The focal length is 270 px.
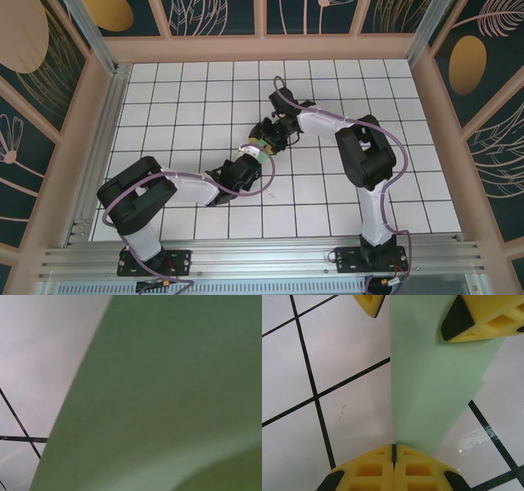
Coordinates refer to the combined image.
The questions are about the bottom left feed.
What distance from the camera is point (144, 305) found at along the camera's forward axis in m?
0.075

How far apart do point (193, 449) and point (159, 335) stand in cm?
3.7

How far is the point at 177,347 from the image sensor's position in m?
0.076

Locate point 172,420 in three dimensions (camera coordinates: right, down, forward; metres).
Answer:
(0.012, 0.008, 0.082)

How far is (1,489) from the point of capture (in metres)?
0.253

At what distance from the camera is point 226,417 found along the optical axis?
79 mm

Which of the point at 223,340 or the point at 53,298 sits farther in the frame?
the point at 53,298

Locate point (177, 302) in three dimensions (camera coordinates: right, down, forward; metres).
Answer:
(0.011, -0.022, 0.071)

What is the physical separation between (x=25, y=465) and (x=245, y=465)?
15.2 centimetres

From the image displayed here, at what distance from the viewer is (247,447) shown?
81 millimetres

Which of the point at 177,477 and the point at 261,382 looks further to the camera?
the point at 177,477

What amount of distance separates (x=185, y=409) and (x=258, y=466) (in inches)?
1.08

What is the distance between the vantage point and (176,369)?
0.254ft

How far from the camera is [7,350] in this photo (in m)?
0.127

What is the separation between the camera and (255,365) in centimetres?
7.1
